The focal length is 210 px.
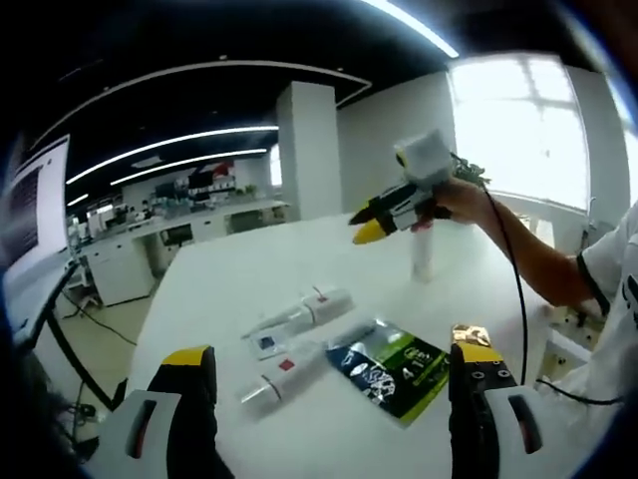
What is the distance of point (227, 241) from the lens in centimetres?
86.1

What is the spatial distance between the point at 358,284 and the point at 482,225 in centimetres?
27.2

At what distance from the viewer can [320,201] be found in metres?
2.995

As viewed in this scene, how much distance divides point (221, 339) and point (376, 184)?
11.172ft

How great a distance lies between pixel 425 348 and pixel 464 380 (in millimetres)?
207

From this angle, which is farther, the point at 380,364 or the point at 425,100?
the point at 425,100

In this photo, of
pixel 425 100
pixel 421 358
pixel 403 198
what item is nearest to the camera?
pixel 421 358

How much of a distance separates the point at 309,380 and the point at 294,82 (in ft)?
10.978

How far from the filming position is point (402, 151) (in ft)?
0.808

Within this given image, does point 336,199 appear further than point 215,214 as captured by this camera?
Yes

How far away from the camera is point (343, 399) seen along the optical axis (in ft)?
0.619

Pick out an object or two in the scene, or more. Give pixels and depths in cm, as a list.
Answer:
- dark green-printed sachet (389, 367): 22.2 cm
- slim white bottle (424, 251): 40.8 cm
- broad white table (239, 289): 44.7 cm
- small gold packet (469, 333): 25.0 cm

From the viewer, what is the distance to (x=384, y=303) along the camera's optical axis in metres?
0.362

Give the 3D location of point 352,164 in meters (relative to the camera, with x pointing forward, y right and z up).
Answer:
(3.653, 0.439, 1.612)

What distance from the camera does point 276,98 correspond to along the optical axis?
2.817m

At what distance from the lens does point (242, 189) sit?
14.438ft

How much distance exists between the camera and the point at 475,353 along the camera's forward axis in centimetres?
8.0

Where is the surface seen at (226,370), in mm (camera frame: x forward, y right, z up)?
(227, -136, -159)
